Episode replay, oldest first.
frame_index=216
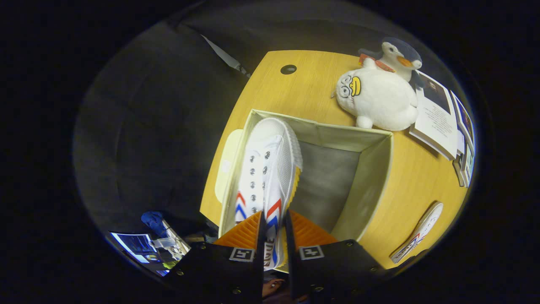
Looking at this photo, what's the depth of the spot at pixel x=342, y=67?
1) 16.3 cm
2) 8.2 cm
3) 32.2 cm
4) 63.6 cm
1
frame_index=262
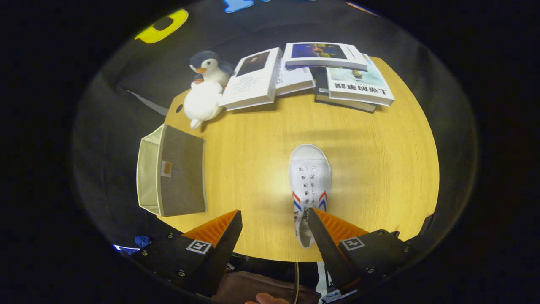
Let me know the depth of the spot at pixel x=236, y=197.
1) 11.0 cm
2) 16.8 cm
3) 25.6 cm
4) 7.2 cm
3
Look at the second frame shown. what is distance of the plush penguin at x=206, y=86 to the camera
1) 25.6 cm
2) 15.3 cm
1
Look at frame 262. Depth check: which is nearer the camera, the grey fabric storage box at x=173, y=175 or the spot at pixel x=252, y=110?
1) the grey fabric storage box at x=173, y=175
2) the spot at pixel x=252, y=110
1
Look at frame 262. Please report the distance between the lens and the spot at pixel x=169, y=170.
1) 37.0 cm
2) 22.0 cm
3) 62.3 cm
2
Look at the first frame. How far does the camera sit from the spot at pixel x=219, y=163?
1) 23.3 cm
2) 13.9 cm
1
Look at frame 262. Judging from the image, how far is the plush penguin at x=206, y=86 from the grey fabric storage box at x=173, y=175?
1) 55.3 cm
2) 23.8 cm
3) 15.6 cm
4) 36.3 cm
2
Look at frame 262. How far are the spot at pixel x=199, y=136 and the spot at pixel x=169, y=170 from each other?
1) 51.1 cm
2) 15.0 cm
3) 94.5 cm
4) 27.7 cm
2
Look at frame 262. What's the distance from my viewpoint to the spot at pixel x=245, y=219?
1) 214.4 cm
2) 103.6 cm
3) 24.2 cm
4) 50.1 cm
3
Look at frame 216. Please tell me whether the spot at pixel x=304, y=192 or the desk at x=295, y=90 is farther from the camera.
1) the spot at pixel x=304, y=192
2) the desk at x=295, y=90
2
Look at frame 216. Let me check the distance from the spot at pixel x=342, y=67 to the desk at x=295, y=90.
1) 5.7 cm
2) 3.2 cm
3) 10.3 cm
3
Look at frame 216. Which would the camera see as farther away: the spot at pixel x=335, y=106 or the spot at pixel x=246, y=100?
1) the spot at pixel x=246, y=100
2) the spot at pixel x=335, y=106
1
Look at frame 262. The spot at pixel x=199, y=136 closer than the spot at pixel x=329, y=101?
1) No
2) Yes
1
